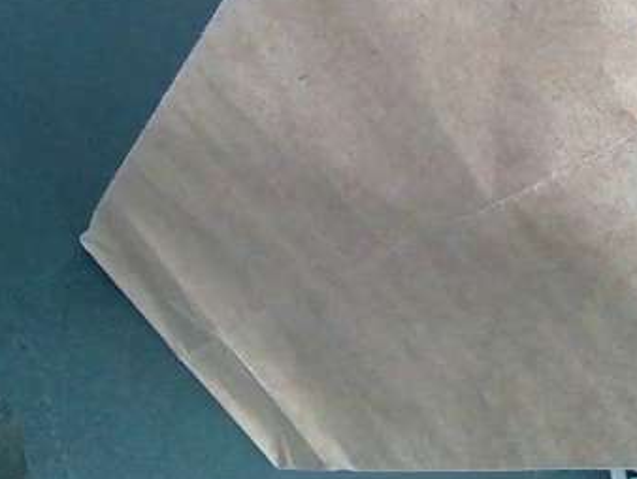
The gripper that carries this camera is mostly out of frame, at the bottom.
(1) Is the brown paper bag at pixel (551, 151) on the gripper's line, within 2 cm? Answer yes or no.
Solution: No
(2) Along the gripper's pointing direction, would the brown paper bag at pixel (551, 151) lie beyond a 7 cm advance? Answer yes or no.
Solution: No
